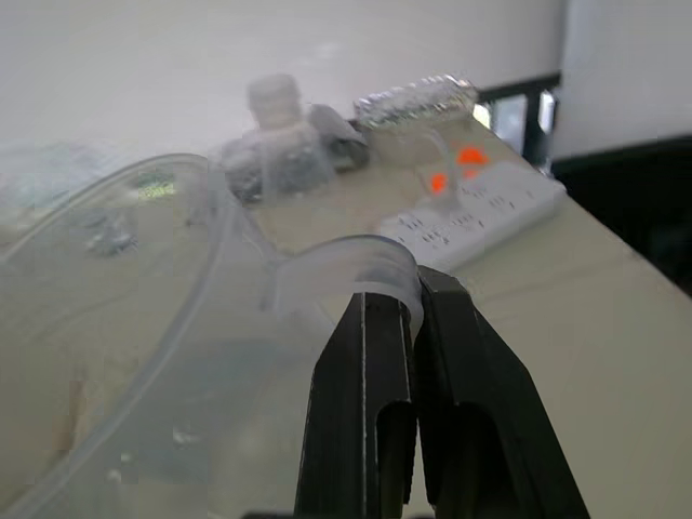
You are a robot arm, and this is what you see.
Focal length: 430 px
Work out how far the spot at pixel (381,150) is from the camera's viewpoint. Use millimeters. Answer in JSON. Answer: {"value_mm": 558}
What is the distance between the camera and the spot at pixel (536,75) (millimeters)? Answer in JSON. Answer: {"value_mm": 785}
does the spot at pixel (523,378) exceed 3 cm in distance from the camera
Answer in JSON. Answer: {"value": true}
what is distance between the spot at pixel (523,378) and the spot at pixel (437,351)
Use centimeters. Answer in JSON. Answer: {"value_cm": 1.3}
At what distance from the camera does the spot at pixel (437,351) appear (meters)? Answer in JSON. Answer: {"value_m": 0.067}
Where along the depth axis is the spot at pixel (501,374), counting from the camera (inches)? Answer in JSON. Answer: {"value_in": 2.5}
